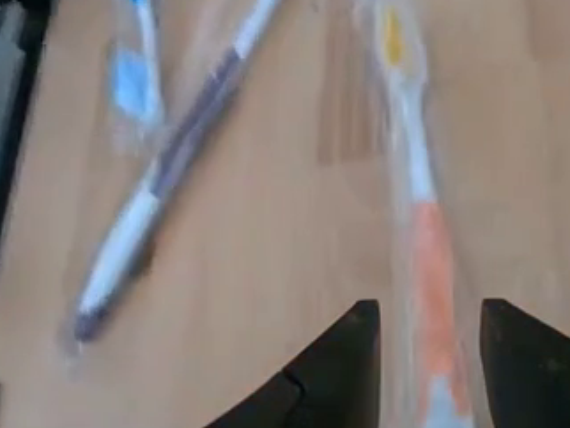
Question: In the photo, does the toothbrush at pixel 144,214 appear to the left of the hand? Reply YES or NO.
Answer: YES.

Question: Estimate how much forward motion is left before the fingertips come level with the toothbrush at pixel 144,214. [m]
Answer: 0.100 m.

